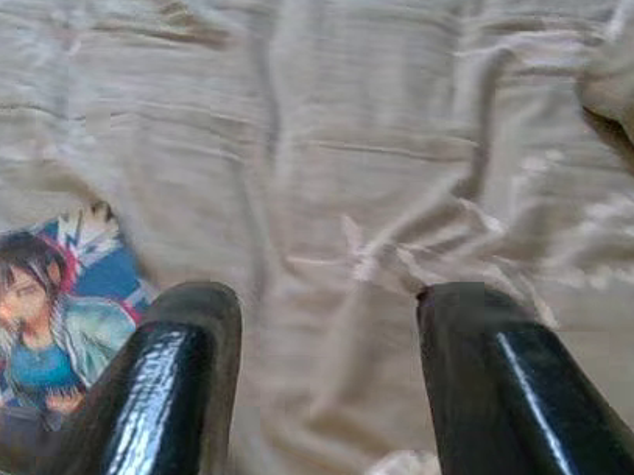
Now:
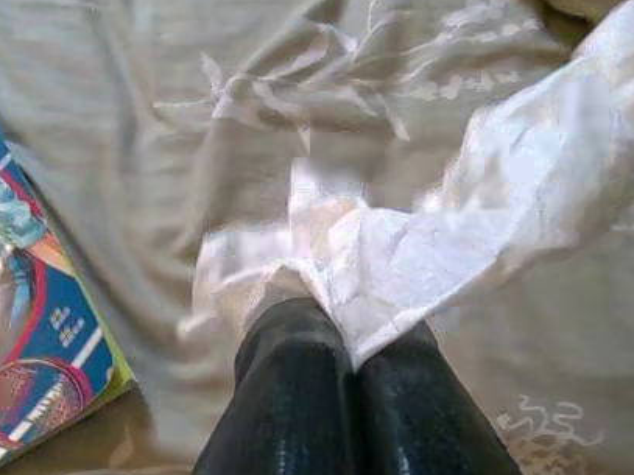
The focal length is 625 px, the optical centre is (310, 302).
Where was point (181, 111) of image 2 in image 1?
[317, 268]
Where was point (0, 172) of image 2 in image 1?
[128, 307]
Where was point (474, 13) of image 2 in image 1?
[618, 207]
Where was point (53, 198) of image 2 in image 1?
hidden
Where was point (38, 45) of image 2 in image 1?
[179, 188]
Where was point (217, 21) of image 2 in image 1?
[358, 185]
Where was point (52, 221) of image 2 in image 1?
hidden
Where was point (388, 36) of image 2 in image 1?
[533, 219]
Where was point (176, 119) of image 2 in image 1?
[312, 275]
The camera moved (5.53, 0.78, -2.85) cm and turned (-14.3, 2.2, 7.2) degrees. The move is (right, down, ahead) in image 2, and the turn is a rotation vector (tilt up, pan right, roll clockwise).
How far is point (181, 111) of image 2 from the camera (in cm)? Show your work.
Match in image 1: (317, 268)
Lens distortion: small
Without the rotation = (317, 268) rotated by (14.3, -2.2, -7.2) degrees = (278, 107)
Disparity in x = 278 - 181 = 97 px
Pixels from centre = 278 - 310 = -32 px
Depth = (focal length × move right - pixels from centre × move ahead) / disparity = (625 × 5.53 - (-32) × (-2.85)) / 97 = (3456.25 - 91.2) / 97 = 3365.05 / 97 = 34.7 cm
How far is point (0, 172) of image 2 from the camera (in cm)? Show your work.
Match in image 1: (128, 307)
Lens distortion: small
Without the rotation = (128, 307) rotated by (14.3, -2.2, -7.2) degrees = (89, 173)
Disparity in x = 89 - 0 = 89 px
Pixels from centre = 89 - 310 = -221 px
Depth = (focal length × move right - pixels from centre × move ahead) / disparity = (625 × 5.53 - (-221) × (-2.85)) / 89 = (3456.25 - 629.85) / 89 = 2826.4 / 89 = 31.8 cm
